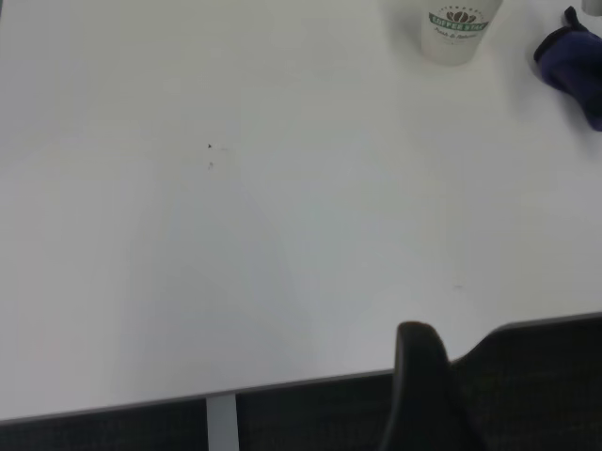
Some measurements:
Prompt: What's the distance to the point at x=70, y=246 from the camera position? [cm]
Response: 51.7

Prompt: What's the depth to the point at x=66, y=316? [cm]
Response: 48.9

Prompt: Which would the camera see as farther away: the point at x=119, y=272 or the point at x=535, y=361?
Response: point at x=535, y=361

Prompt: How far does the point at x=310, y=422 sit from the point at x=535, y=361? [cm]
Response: 54.0

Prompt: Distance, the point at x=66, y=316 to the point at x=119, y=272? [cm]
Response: 5.6

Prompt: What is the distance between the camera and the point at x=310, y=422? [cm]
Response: 131.5

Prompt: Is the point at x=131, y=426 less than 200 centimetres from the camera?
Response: yes

